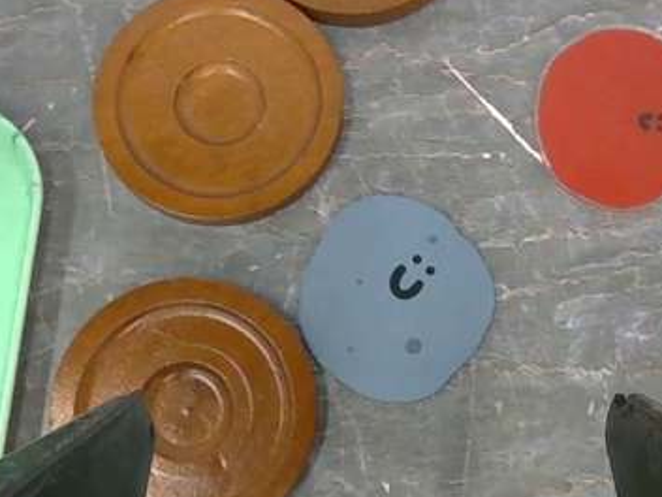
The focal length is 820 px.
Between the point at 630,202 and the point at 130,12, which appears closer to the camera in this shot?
the point at 630,202

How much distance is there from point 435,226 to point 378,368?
2.63 inches

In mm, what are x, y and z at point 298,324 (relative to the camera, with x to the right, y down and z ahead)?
(-14, 33, 350)

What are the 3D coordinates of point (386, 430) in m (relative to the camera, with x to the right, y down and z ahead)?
(0.024, 0.077, 0.337)

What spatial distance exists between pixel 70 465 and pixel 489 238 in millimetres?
268

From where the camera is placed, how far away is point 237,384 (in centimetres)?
33.7

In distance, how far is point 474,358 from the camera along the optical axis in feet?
1.12

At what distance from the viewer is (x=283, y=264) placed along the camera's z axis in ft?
1.17

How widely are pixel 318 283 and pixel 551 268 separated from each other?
0.335 feet

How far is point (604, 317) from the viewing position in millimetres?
345

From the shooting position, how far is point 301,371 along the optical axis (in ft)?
1.10

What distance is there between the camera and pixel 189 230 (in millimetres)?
363

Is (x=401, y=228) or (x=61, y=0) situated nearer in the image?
(x=401, y=228)

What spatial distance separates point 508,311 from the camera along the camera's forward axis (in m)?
0.35

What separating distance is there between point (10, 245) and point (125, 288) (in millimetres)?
53

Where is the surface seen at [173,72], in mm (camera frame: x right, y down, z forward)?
(-69, -77, 374)

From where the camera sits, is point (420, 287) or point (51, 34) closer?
point (420, 287)

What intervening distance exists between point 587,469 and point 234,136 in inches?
8.25

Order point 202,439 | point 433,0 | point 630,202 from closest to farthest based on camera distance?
1. point 202,439
2. point 630,202
3. point 433,0

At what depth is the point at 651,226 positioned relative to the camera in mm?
354

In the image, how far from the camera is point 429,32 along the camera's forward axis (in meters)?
0.38

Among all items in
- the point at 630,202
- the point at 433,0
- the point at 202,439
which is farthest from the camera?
the point at 433,0

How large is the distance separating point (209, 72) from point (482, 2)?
130 millimetres
